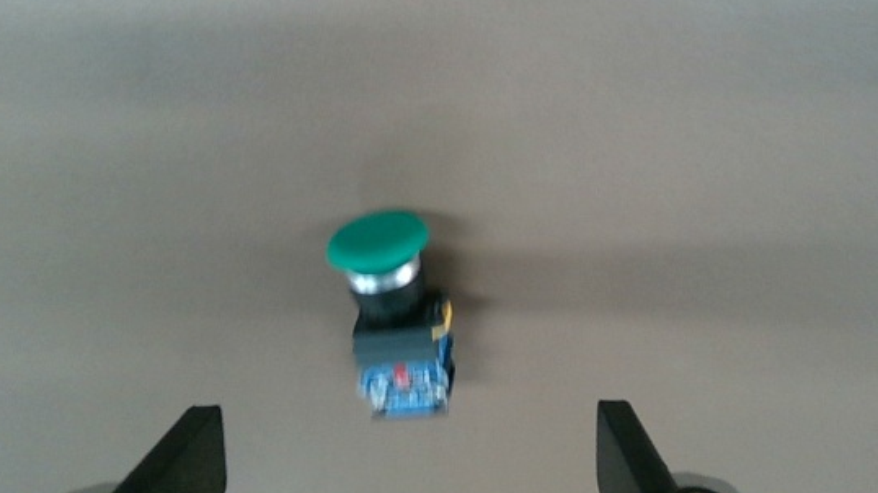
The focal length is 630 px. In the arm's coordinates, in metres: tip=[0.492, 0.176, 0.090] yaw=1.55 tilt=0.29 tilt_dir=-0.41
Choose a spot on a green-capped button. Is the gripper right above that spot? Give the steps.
Green-capped button: pixel (374, 244)
Going straight down, the gripper lands at: (454, 250)
Error right in the picture ≈ -0.026 m
Error up in the picture ≈ 0.012 m
Picture right, in the arm's axes = (cos(yaw), sin(yaw)) = (cos(1.55), sin(1.55)) = (0.021, 1.000)
Picture up, in the arm's axes = (-sin(yaw), cos(yaw)) = (-1.000, 0.021)
Move = error right × picture right + error up × picture up = -0.026 × (0.021, 1.000) + 0.012 × (-1.000, 0.021) = (-0.013, -0.026) m
Goal = tip + move = (0.492, 0.176) + (-0.013, -0.026) = (0.479, 0.150) m
Distance to move = √((-0.013)² + (-0.026)²) = 0.029 m
Lined up (within 0.02 m)? 0.029 ≥ 0.02, so no
